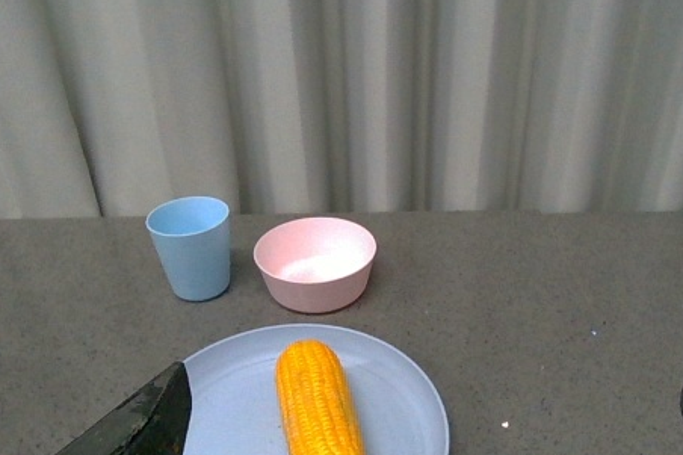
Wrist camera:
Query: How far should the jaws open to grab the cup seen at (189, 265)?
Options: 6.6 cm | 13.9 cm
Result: 6.6 cm
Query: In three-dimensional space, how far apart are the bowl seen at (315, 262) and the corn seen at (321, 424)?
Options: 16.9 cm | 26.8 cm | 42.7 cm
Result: 26.8 cm
